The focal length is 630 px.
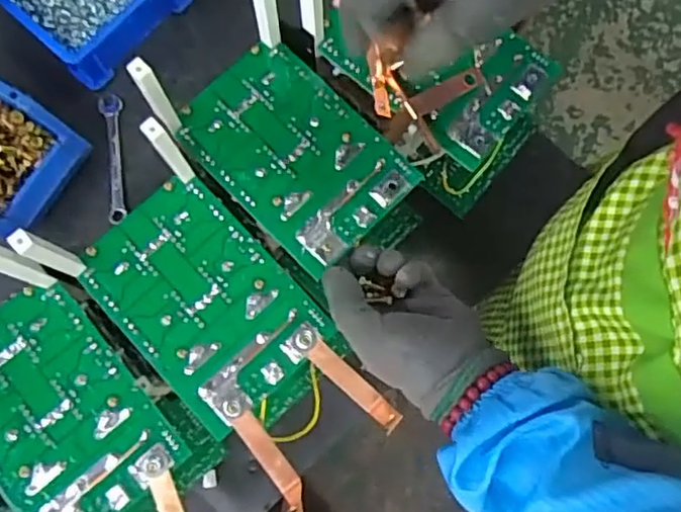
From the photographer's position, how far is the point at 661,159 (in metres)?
0.407

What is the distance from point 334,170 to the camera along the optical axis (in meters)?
0.466

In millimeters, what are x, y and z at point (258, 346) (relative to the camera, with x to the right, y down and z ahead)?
(-57, 63, 439)

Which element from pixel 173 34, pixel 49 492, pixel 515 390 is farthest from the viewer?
pixel 173 34

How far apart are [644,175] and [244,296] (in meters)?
0.281

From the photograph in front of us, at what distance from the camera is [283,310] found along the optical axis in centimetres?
44.6

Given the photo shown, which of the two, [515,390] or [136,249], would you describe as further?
[136,249]

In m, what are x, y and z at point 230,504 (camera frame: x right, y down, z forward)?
(-0.094, 0.213, 0.540)

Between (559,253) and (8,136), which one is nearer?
(559,253)

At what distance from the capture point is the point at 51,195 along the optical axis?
22.02 inches

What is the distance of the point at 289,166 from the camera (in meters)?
0.467

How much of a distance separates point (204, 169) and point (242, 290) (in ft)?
0.312

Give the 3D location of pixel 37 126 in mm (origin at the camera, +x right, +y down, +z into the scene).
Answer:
(-267, -114, 555)

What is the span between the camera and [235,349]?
0.439m

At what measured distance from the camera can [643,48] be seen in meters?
1.426

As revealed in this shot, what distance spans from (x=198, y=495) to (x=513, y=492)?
288 millimetres

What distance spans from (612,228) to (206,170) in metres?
0.288

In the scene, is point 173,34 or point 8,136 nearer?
point 8,136

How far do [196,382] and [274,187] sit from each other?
0.491 ft

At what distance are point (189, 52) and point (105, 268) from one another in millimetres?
287

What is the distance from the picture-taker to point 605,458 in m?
0.346

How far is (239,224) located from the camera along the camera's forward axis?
18.05 inches

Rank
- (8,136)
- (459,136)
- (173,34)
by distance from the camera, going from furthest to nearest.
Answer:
1. (173,34)
2. (8,136)
3. (459,136)
